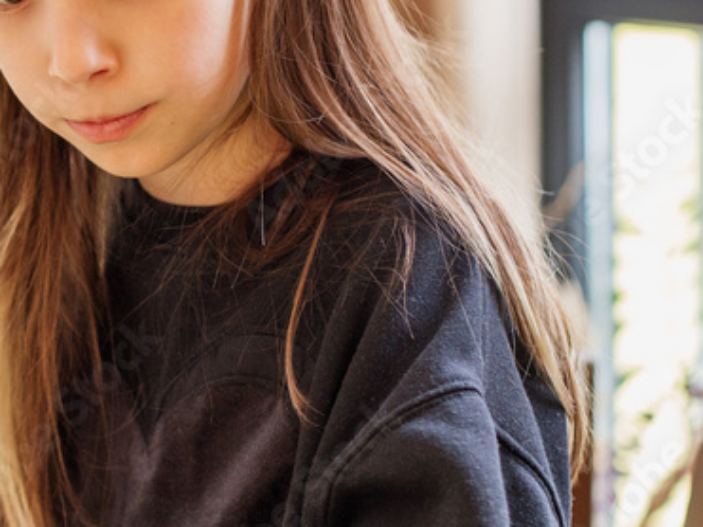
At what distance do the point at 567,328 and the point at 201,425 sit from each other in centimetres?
22

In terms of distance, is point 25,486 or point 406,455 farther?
point 25,486

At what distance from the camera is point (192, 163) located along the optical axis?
97cm

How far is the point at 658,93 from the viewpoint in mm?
1863

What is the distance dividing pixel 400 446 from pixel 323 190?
20 cm

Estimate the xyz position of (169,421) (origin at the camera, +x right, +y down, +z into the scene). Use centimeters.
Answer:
(-10, 9, 94)

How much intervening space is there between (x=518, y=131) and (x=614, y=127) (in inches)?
7.6

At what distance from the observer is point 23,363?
3.36 feet

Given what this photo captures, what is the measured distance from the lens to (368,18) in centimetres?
95

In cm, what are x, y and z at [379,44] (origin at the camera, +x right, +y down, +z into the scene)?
(2, -13, 95)

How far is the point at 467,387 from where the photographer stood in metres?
0.78

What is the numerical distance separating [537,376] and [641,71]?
3.32ft

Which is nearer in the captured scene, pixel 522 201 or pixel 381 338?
pixel 381 338

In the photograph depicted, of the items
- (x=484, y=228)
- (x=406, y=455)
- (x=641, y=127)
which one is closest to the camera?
(x=406, y=455)

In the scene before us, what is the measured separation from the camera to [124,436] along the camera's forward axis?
3.24 ft

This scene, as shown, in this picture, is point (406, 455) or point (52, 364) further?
point (52, 364)

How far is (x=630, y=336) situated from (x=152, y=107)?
1.14m

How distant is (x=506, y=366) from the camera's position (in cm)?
85

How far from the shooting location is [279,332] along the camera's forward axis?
2.94 ft

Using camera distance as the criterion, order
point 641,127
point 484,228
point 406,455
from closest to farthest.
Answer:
point 406,455
point 484,228
point 641,127

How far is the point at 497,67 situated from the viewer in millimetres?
1688

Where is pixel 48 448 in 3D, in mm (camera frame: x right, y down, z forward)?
(-187, 115, 1007)

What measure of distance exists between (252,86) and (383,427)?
240 mm
